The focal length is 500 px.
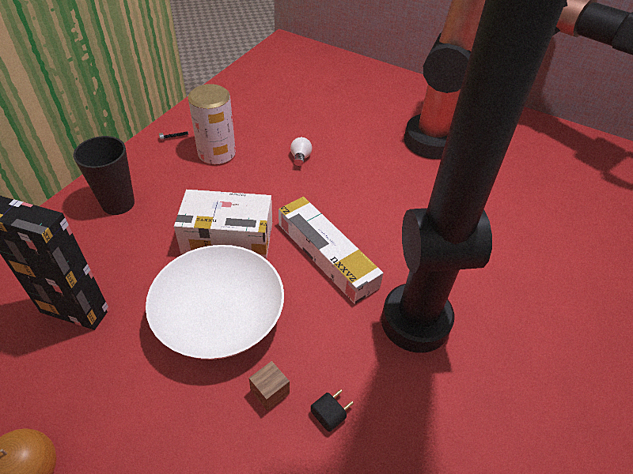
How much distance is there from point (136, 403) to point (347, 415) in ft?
0.814

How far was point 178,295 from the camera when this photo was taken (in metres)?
0.675

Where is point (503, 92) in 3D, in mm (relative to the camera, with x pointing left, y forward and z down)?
(-143, 386, -111)

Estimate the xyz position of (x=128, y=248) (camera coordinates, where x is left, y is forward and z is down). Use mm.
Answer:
(277, 744, 17)

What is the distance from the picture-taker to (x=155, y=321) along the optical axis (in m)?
0.623

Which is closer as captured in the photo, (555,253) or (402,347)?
(402,347)

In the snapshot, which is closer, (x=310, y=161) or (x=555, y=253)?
(x=555, y=253)

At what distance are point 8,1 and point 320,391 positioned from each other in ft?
3.137

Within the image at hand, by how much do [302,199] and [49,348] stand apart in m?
0.397

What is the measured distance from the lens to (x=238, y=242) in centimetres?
71.4

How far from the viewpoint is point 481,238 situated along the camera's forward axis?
1.695 feet

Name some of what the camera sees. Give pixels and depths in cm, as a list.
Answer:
- can (212, 123): 80.6 cm
- cup (108, 176): 72.1 cm
- box (224, 220): 70.5 cm

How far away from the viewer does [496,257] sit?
0.762 m

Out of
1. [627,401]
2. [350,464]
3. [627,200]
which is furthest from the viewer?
[627,200]

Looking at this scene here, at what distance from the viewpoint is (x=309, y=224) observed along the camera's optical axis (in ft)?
2.426

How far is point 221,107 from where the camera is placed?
2.600 feet

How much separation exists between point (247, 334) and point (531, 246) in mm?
453

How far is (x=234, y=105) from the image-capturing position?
99.3 centimetres
